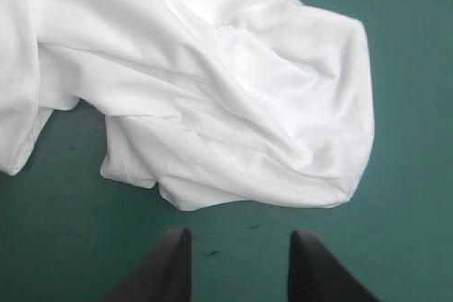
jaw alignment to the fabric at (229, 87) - 0.6 cm to the left, 0.5 cm up
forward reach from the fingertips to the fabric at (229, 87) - 18.1 cm
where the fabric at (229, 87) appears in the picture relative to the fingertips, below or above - above
